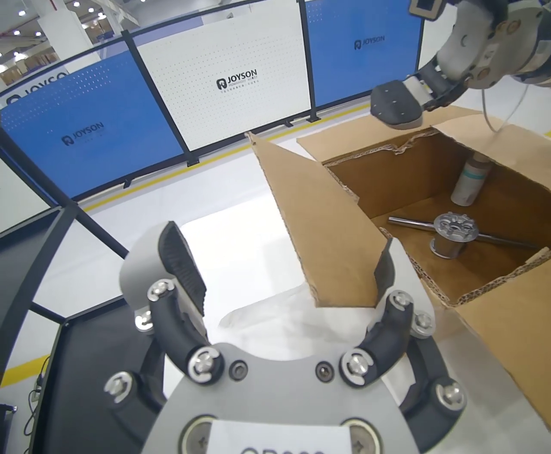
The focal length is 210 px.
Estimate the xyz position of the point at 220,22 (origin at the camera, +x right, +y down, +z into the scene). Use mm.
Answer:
(-494, -1732, 1625)

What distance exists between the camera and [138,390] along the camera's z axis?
6.1 cm

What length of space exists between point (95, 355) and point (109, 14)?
293.0 centimetres

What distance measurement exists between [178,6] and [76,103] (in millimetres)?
1421

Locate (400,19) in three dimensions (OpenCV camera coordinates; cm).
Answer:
(128.1, -220.6, 196.7)

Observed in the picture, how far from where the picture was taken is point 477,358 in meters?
0.232

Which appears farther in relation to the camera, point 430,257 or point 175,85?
point 175,85

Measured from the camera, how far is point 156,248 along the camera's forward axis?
8.6 cm

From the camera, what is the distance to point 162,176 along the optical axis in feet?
7.038

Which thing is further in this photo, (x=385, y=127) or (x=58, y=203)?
(x=58, y=203)

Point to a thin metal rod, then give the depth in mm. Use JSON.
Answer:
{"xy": [498, 240], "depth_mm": 308}

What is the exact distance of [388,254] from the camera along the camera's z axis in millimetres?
106

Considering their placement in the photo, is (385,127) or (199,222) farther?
(199,222)

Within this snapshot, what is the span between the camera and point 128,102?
5.606 feet

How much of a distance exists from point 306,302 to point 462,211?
341 millimetres

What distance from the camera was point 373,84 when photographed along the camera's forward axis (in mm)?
2346

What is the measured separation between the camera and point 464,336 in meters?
0.251

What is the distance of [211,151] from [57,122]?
4.320ft

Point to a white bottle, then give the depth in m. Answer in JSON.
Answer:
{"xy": [469, 184], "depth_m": 0.341}
